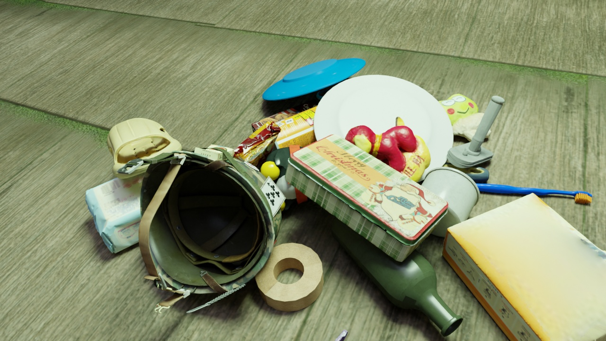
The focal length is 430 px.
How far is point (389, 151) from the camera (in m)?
0.642
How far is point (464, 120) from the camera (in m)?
0.782
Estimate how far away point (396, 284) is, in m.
0.540
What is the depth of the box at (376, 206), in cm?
59.3
